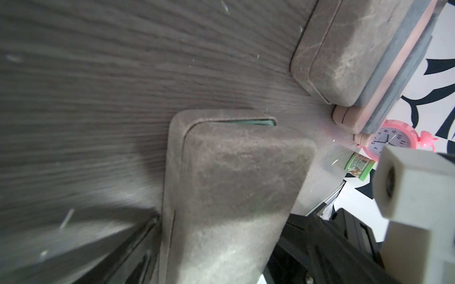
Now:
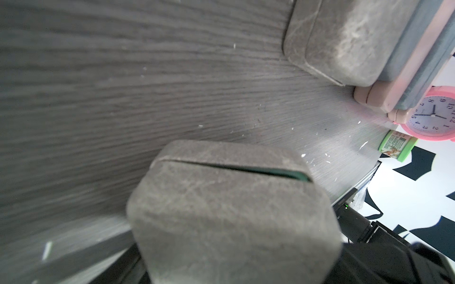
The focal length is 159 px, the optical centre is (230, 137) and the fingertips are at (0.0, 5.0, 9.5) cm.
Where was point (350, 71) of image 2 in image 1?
[340, 91]
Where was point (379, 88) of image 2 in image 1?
[353, 112]
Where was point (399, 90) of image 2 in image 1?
[366, 117]
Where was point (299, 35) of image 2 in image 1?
[305, 57]
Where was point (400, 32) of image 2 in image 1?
[373, 69]
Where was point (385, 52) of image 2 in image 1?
[363, 82]
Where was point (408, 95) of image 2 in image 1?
[372, 121]
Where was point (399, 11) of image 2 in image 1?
[374, 54]
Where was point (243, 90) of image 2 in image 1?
[257, 94]
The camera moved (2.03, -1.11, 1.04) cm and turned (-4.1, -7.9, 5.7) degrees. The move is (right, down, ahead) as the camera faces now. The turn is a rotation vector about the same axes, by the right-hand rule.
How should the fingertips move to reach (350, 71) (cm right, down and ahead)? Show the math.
Same point in image 1: (340, 91)
Lens distortion: small
Without the rotation = (340, 91) rotated by (4.1, 7.9, -5.7) degrees = (373, 59)
Parallax in x = 373 - 350 = 23 px
Pixels from centre = 373 - 230 = 143 px
Depth = (focal length · move right - pixels from centre · move ahead) / parallax = (159 · 2.03 - 143 · 1.04) / 23 = (322.77 - 148.72) / 23 = 174.05 / 23 = 7.6 cm
Right of the camera ≈ 5.7 cm
Down from the camera ≈ -2.9 cm
Offset = (right, down, depth) - fingertips = (5.7, -2.9, 7.6) - (0.0, 5.0, 9.5) = (5.7, -7.9, -1.9) cm
Would closing now pinch that exact spot? no
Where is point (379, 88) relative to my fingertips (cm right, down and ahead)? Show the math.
Same point in image 1: (353, 112)
Lens distortion: small, but non-square pixels can throw off triangulation
Estimated depth ≈ 14.7 cm
Right of the camera ≈ 13.8 cm
Down from the camera ≈ -4.2 cm
Offset = (right, down, depth) - fingertips = (13.8, -4.2, 14.7) - (0.0, 5.0, 9.5) = (13.8, -9.2, 5.2) cm
Would closing now pinch that exact spot? no
